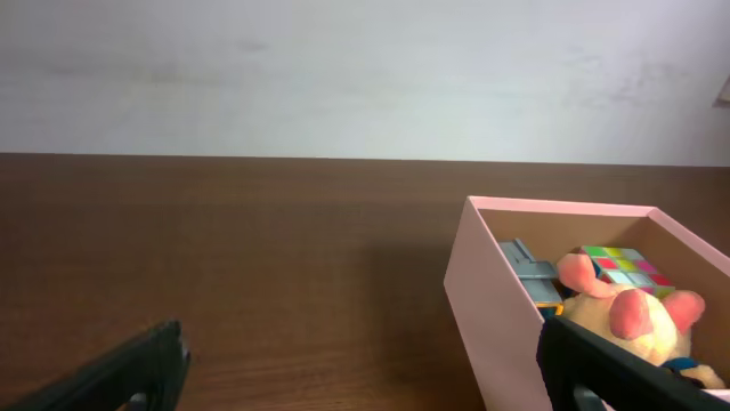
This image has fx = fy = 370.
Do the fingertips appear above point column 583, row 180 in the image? no
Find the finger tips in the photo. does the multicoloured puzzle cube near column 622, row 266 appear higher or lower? higher
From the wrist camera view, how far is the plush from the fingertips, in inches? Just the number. 8.5
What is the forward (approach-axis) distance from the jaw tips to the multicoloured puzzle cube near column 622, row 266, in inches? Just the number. 8.1
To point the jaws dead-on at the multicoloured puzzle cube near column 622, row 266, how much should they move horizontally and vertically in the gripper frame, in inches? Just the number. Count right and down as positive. [9.2, 4.9]
